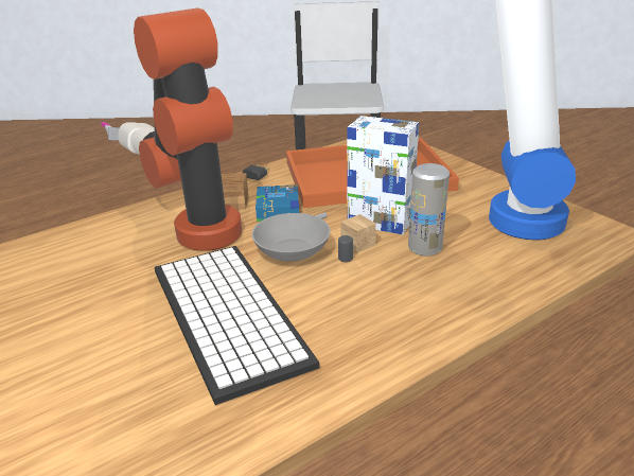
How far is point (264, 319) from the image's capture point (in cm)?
75.8

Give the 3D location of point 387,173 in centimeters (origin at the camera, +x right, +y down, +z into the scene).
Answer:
(11.0, -10.1, 92.3)

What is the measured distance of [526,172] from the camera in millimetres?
891

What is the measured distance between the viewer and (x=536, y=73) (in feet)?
2.730

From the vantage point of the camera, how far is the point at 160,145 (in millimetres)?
958

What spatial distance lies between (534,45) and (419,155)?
1.457 feet

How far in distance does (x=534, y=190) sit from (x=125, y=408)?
0.658m

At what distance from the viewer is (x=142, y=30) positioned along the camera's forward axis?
31.89 inches

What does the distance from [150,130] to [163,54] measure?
0.942ft

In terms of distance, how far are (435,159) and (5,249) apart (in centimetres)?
79.4

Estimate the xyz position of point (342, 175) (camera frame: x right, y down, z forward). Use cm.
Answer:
(5.1, -12.3, 116.6)

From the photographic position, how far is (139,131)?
107.3 cm

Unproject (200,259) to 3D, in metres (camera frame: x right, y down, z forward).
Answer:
(-0.175, 0.032, 0.888)

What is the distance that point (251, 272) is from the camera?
2.813 feet

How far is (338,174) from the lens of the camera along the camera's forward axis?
1.171m

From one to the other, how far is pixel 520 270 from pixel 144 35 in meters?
0.626

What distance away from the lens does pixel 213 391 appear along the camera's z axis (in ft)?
2.143

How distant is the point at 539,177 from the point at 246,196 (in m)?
0.497
